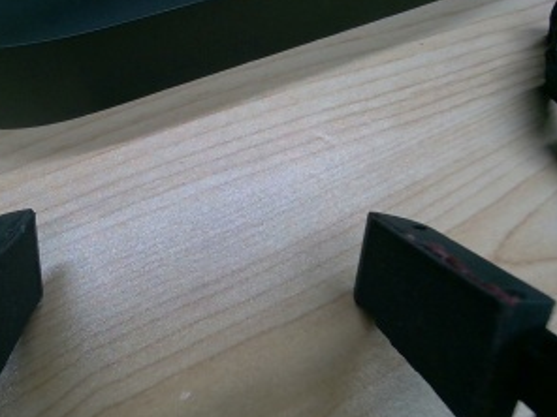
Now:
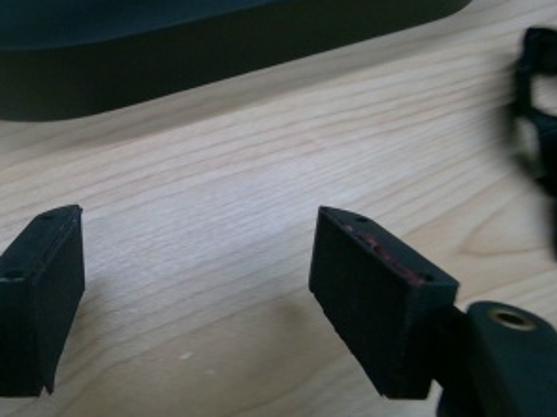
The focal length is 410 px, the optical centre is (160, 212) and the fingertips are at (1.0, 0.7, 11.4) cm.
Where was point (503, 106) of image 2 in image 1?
[533, 89]
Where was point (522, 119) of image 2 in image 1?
[553, 102]
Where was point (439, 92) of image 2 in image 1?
[459, 77]
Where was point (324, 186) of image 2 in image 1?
[335, 190]
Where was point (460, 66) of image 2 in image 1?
[482, 46]
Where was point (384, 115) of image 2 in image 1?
[400, 105]
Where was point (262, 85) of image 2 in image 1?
[261, 77]
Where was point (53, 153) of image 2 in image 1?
[32, 163]
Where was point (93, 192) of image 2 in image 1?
[75, 207]
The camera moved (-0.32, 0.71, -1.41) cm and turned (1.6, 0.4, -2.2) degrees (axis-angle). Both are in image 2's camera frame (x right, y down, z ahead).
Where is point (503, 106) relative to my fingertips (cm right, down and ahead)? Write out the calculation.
Same point in image 1: (533, 89)
Lens distortion: small
Without the rotation = (533, 89) rotated by (-1.6, -0.4, 2.2) degrees = (529, 116)
Shift in x = 529 - 503 = 26 px
Pixels from centre = 529 - 160 = 369 px
Depth = (focal length * move right - pixels from centre * move ahead) / shift = (410 * (-0.32) - 369 * (-1.41)) / 26 = (-131.2 - (-520.29)) / 26 = 389.09 / 26 = 15.0 cm
Right of the camera ≈ 12.7 cm
Down from the camera ≈ -3.9 cm
From the fingertips = (right, down, depth) - fingertips = (12.7, -3.9, 15.0) - (1.0, 0.7, 11.4) = (11.7, -4.6, 3.6) cm
Would the fingertips close on that exact spot? no
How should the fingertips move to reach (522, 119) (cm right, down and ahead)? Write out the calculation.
Same point in image 1: (553, 102)
Lens distortion: small
Without the rotation = (553, 102) rotated by (-1.6, -0.4, 2.2) degrees = (549, 130)
Shift in x = 549 - 522 = 27 px
Pixels from centre = 549 - 160 = 389 px
Depth = (focal length * move right - pixels from centre * move ahead) / shift = (410 * (-0.32) - 389 * (-1.41)) / 27 = (-131.2 - (-548.49)) / 27 = 417.29 / 27 = 15.5 cm
Right of the camera = (x - centre x) * depth / focal length = (522 - 160) * 15.5 / 410 = 13.7 cm
Down from the camera = (y - centre y) * depth / focal length = (119 - 212) * 15.5 / 410 = -3.5 cm
From the fingertips = (right, down, depth) - fingertips = (13.7, -3.5, 15.5) - (1.0, 0.7, 11.4) = (12.7, -4.2, 4.1) cm
Would the fingertips close on that exact spot? no
